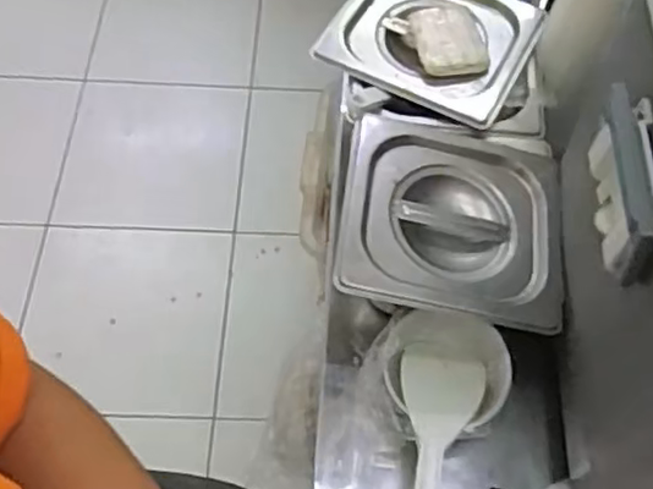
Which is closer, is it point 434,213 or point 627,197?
point 627,197

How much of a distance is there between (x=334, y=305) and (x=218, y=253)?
107.0 cm

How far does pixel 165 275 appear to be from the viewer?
170.7cm

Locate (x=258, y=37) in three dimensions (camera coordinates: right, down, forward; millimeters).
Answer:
(-186, -569, 2072)

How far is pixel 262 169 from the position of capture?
1.84 metres

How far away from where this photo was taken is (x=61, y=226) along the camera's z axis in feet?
5.75

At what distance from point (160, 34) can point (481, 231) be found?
169.5cm

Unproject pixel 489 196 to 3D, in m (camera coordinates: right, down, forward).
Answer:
(0.134, -0.040, 0.620)

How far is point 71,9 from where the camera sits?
2162 millimetres

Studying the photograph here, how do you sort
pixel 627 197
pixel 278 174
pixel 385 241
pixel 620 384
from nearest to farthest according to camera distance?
pixel 627 197 < pixel 620 384 < pixel 385 241 < pixel 278 174

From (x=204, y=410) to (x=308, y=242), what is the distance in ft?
1.66

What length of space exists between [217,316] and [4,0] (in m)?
1.22

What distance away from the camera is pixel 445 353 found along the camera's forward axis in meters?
0.65

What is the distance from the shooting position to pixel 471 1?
730 millimetres

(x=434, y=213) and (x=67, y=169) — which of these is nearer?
(x=434, y=213)

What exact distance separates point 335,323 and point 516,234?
181mm

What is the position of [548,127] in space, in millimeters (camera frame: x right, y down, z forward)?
(195, -103, 659)

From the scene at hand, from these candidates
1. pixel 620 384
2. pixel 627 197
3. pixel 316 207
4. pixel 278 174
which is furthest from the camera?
pixel 278 174

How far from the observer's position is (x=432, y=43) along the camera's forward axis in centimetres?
69.2

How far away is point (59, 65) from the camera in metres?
2.00

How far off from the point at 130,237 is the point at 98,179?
0.670 feet

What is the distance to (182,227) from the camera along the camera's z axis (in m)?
1.76

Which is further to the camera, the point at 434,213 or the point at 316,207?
the point at 316,207
